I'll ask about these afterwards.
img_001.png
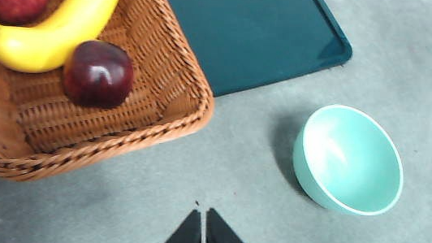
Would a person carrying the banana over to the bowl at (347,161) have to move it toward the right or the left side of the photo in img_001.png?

right

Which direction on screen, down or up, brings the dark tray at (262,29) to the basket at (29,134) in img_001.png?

down

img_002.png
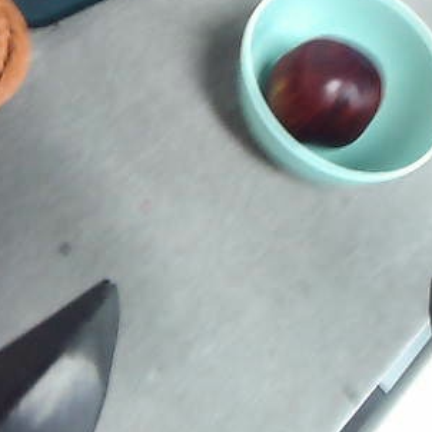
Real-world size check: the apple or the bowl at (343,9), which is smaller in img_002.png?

apple

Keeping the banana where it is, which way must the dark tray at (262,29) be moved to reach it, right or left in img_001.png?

left

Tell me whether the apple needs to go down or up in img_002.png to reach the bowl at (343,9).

up

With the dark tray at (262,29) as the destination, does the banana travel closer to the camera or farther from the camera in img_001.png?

farther

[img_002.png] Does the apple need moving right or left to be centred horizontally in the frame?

left

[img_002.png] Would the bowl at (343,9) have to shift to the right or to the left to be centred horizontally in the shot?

left

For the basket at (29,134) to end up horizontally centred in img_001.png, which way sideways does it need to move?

right

